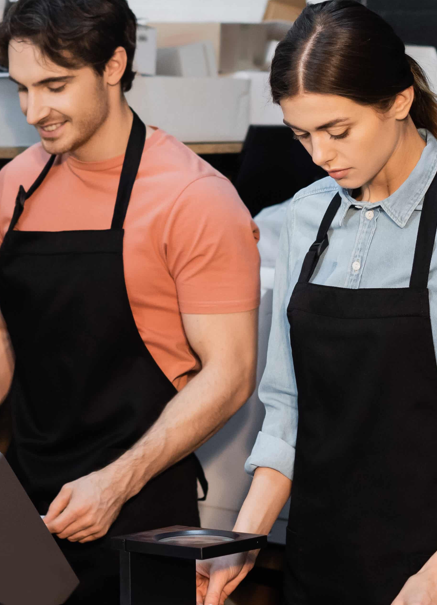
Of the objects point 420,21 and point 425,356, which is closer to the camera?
point 425,356

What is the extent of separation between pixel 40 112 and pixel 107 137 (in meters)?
0.13

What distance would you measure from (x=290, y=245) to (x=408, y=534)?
0.45 m

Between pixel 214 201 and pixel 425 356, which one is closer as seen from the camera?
pixel 425 356

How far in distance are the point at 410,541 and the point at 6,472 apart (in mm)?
536

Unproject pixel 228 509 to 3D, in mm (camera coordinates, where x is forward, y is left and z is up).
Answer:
(2720, -19, -404)

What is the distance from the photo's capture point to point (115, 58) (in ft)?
7.67

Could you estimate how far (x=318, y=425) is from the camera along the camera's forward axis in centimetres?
190

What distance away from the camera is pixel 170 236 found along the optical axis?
2.27m

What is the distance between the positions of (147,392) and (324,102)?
720 mm

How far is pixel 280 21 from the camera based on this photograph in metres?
3.46

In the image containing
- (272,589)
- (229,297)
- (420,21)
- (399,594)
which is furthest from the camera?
(420,21)

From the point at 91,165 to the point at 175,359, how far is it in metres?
0.36

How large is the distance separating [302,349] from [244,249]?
42cm

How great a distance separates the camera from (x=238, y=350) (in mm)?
2271

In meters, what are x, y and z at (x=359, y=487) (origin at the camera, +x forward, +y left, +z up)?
(1.87, -0.19, -0.25)

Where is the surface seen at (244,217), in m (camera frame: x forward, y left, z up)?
(2.34, -0.04, 0.14)

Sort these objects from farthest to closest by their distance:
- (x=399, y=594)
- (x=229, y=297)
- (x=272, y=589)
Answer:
(x=272, y=589), (x=229, y=297), (x=399, y=594)

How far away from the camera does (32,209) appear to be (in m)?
2.44

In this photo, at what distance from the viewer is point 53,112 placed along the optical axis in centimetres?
229

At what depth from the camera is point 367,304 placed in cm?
184

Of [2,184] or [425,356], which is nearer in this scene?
[425,356]

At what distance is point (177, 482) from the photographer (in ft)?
7.65
